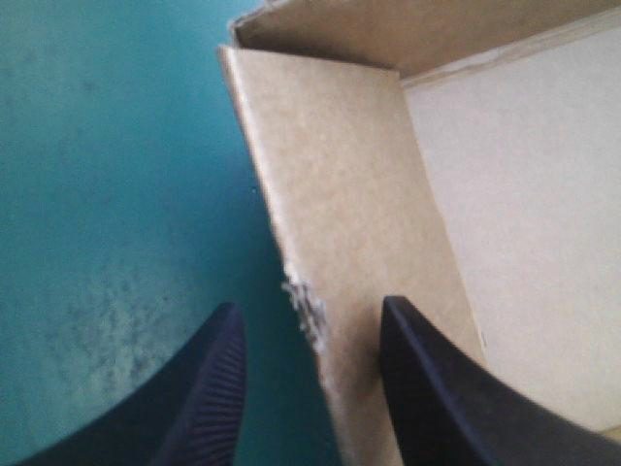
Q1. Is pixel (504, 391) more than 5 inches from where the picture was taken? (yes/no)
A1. No

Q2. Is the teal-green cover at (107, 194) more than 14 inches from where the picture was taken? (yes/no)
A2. No

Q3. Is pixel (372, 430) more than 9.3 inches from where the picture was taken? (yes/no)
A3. No

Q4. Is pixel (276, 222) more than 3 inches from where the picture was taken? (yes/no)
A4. Yes

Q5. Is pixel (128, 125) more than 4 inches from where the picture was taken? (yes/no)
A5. Yes

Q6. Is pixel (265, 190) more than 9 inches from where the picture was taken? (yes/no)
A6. No

